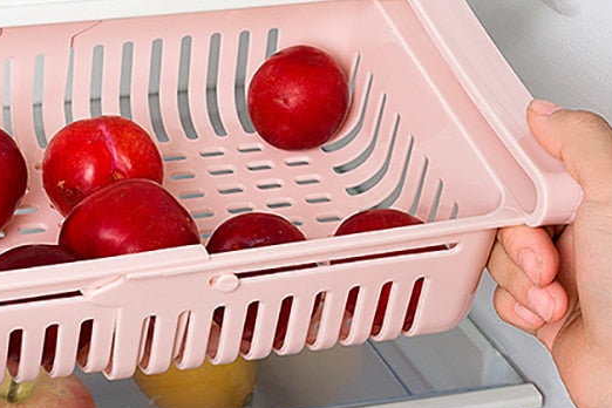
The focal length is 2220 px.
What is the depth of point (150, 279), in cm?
67.8
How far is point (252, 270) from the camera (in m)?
0.692
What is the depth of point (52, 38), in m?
0.823
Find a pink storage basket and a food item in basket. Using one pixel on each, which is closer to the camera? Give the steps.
Pink storage basket: pixel (213, 169), depth ≈ 81.9 cm
Food item in basket: pixel (128, 221), depth ≈ 72.4 cm
Depths: 72.4 < 81.9
Answer: food item in basket
